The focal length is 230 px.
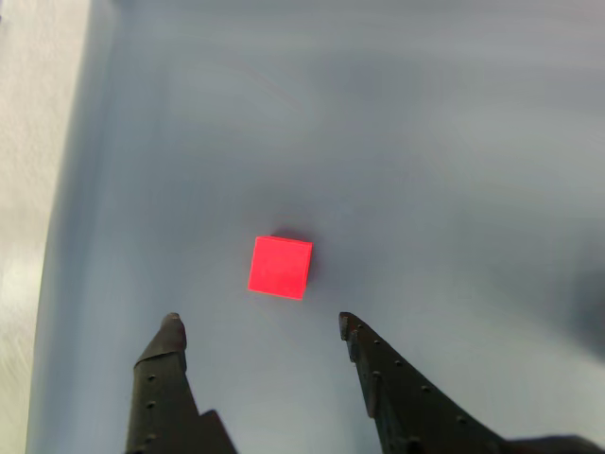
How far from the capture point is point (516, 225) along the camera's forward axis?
0.562 ft

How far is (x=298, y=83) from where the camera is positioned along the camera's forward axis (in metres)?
0.185

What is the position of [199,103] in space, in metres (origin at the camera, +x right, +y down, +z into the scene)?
(-0.081, -0.104, 0.196)

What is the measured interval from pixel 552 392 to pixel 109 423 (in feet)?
1.265

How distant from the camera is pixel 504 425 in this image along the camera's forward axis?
180mm

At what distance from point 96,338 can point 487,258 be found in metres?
0.343

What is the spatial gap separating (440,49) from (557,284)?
19.5cm

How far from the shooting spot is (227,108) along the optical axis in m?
0.194

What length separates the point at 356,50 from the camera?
0.178 meters

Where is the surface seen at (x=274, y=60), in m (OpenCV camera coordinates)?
(-0.017, -0.134, 0.186)

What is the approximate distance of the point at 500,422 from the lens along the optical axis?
0.180m

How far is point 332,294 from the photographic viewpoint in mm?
190

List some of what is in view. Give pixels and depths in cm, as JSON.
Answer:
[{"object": "small bright red matte cube", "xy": [280, 269], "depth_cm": 15.0}, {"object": "dark blue-grey table cover", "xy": [425, 141], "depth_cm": 17.6}]

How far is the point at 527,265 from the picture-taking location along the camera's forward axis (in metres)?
0.172

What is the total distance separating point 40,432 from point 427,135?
0.427 meters
